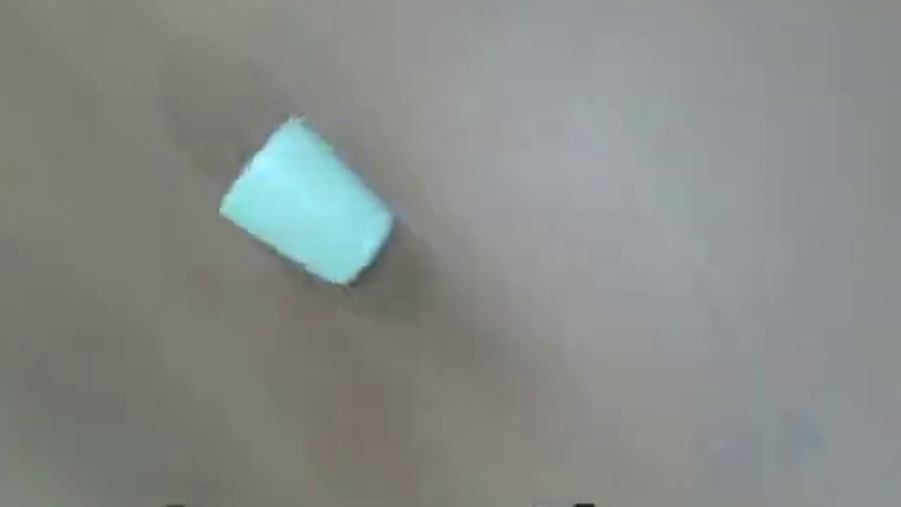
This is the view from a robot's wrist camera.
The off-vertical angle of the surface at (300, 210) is 75°.
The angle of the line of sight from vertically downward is 7°.
